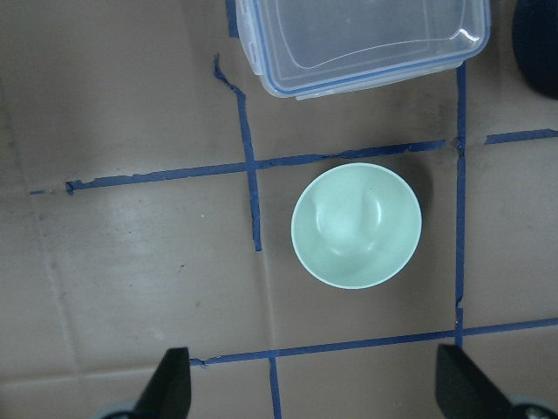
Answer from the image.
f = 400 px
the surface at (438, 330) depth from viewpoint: 508 mm
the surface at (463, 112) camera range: 445 mm
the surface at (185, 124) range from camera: 439 mm
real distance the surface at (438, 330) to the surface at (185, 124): 396 mm
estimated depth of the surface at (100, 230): 463 mm
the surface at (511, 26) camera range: 425 mm
